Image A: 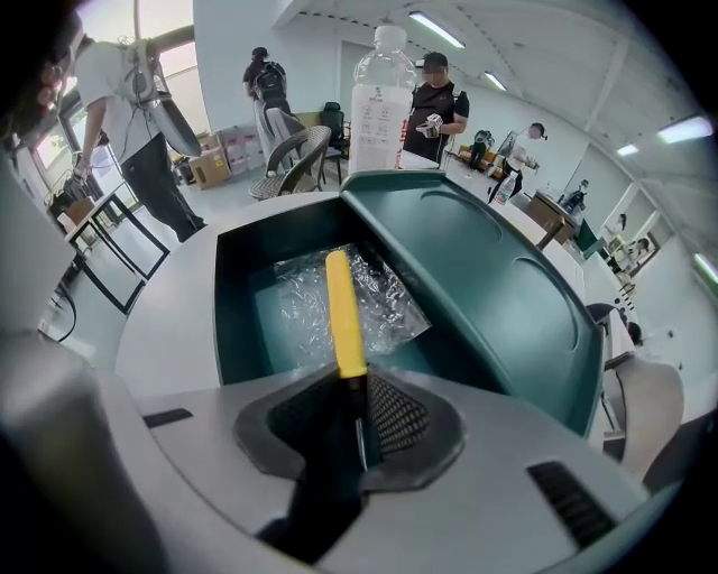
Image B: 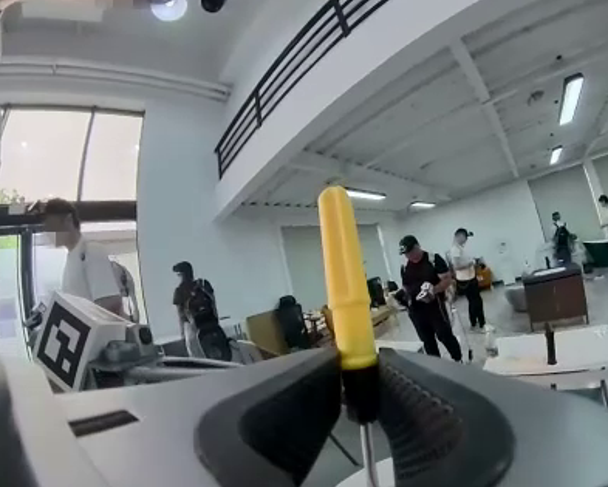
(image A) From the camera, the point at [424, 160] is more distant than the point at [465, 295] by 40.8in.
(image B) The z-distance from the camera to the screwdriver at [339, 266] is 3.8in.
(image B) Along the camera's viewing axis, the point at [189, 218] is 139.7in out.
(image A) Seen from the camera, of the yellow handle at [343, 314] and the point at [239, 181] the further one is the point at [239, 181].
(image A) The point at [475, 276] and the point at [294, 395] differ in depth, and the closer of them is the point at [294, 395].
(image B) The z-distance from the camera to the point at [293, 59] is 82.9in.
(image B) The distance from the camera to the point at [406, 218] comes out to 218.3in.
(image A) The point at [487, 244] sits 4.4in from the camera.
